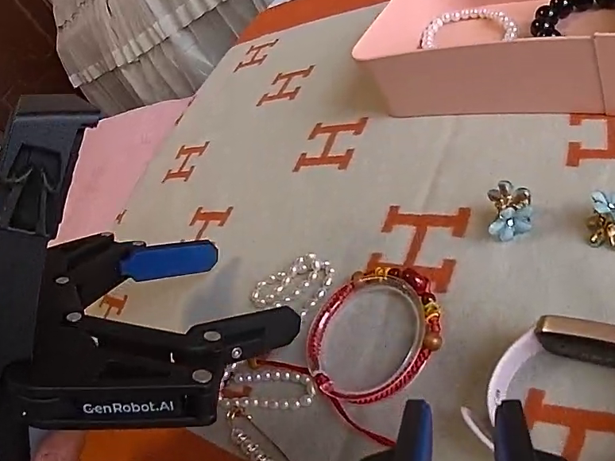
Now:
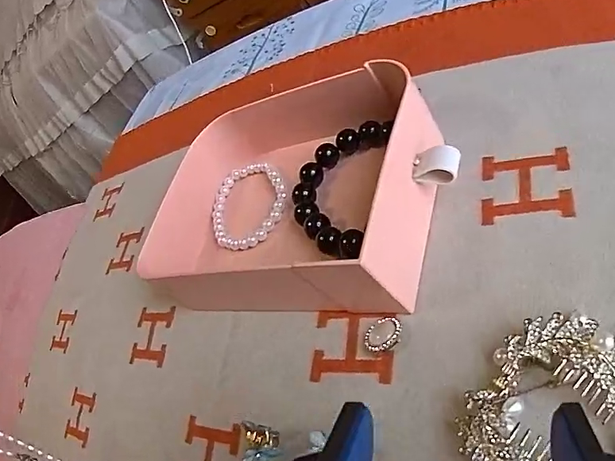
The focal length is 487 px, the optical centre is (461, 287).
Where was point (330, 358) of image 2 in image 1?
[589, 148]
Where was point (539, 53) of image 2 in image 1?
out of view
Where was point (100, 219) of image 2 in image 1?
[245, 69]
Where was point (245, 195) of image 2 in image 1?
[458, 34]
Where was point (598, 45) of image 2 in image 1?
out of view
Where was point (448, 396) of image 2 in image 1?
out of view
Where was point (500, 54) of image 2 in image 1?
out of view
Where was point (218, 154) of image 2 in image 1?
out of view
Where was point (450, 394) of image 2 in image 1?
out of view
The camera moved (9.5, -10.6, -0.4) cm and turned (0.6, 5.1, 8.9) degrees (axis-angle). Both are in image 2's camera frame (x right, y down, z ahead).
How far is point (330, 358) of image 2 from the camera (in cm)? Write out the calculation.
In image 1: (589, 148)
Lens distortion: too large to triangulate
Depth by eye ≈ 23.1 cm
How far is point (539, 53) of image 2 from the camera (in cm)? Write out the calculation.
In image 1: out of view, so can't triangulate
Depth by eye ≈ 28.0 cm
